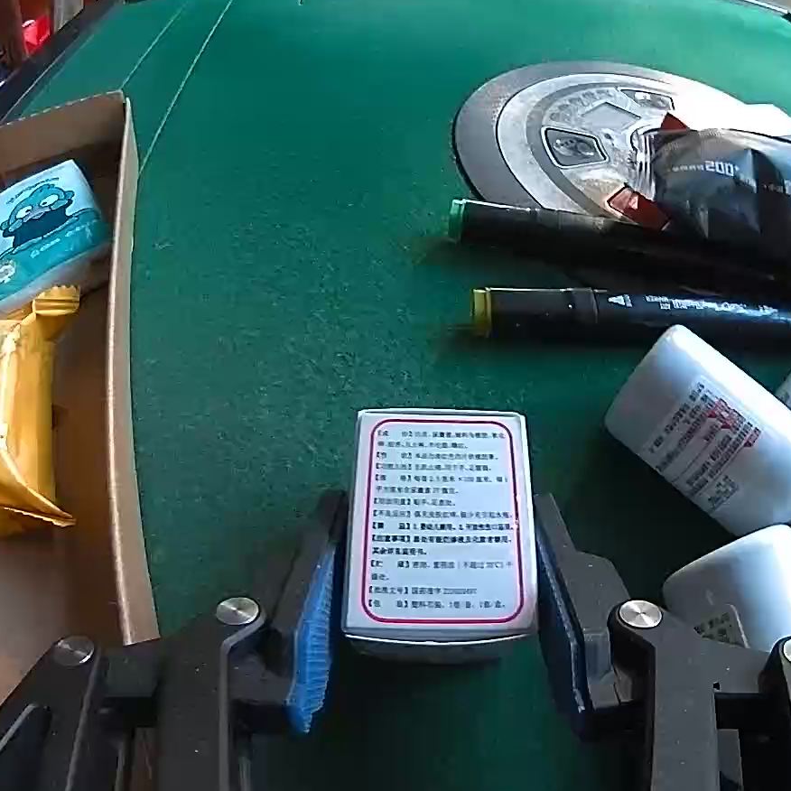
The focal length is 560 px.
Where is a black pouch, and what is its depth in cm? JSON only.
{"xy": [785, 200], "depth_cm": 15.5}
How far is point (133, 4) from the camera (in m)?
0.415
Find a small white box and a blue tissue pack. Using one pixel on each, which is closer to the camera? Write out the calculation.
Small white box: at (442, 525), depth ≈ 9.7 cm
Blue tissue pack: at (35, 237), depth ≈ 15.3 cm
Depths: 9.7 < 15.3
Closer to the camera: small white box
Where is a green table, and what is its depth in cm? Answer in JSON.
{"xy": [306, 196], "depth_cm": 20.7}
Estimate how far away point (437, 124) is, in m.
0.243
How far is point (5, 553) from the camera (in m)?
0.111
